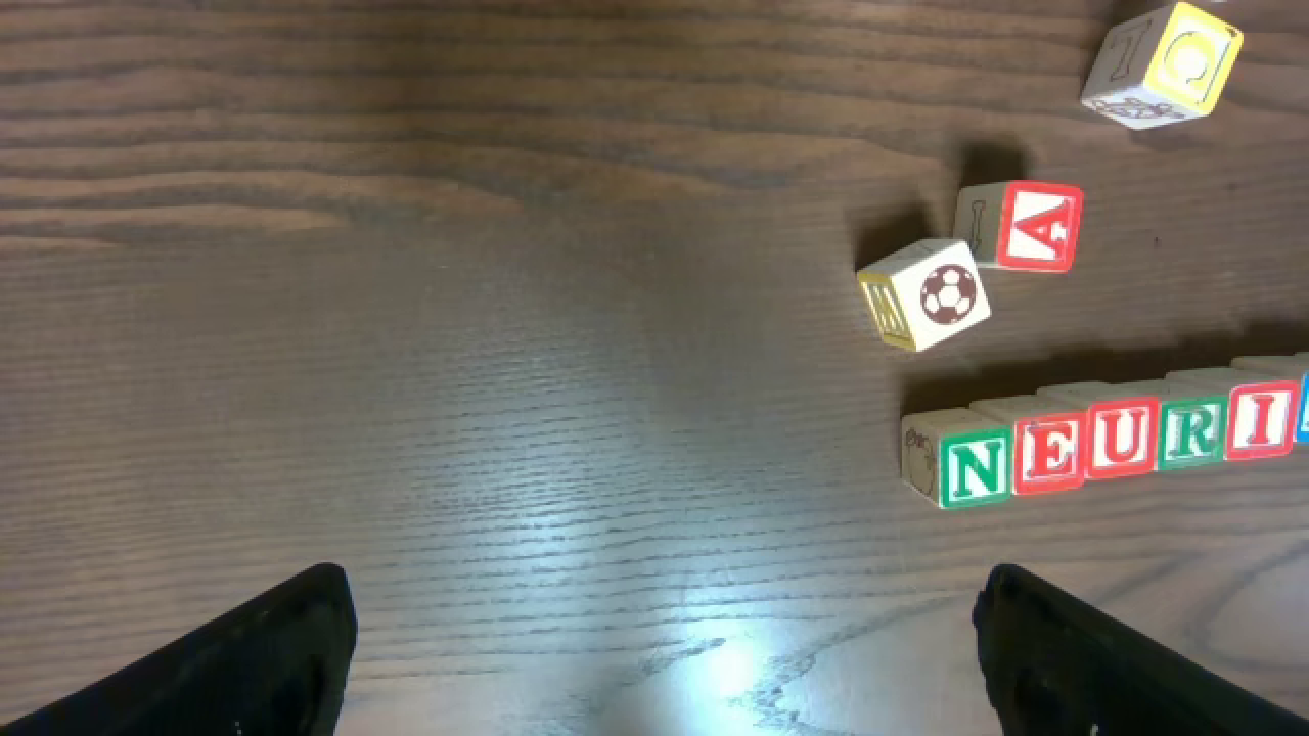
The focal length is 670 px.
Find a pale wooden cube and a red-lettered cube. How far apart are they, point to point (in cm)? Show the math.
Pale wooden cube: pixel (1015, 215), depth ≈ 23.0 cm
Red-lettered cube: pixel (1119, 448), depth ≈ 24.9 cm
Offset in the image plane ≈ 9.8 cm
Depth offset = 24.9 - 23.0 = 1.9 cm
Distance = √(offset in the image plane² + depth offset²) = √(9.8² + 1.9²) = 10.0 cm
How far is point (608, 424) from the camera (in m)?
0.256
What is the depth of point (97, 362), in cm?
23.0
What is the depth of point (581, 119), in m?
0.236
